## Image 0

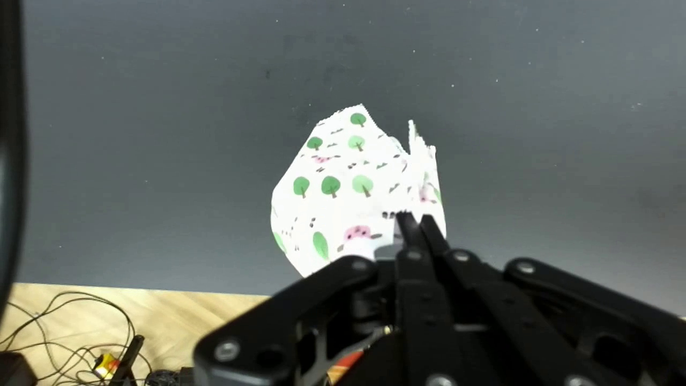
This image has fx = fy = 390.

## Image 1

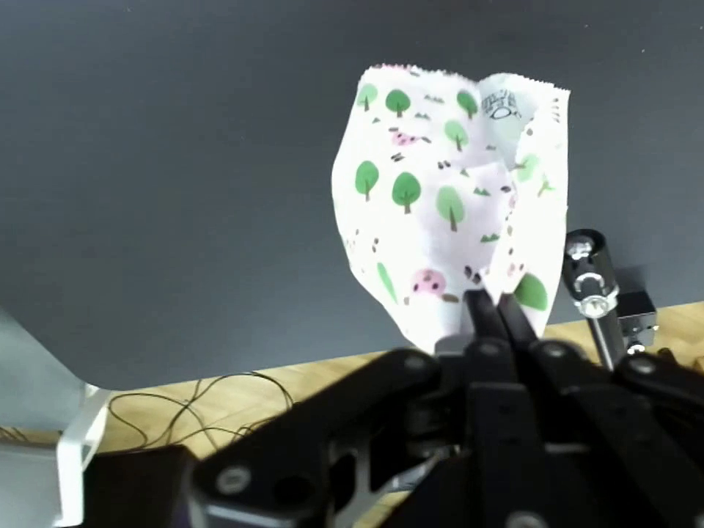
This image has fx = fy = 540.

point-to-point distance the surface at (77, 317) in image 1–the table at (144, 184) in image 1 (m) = 0.243
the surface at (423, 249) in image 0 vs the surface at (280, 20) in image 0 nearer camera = surface at (423, 249) in image 0
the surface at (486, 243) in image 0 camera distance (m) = 0.540
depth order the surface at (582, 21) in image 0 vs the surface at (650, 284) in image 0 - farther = surface at (650, 284) in image 0
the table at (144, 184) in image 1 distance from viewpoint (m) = 0.559
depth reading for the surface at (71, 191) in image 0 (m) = 0.489
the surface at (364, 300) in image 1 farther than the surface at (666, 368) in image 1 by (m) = 0.544
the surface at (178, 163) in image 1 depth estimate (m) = 0.539
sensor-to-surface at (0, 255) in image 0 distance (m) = 0.545
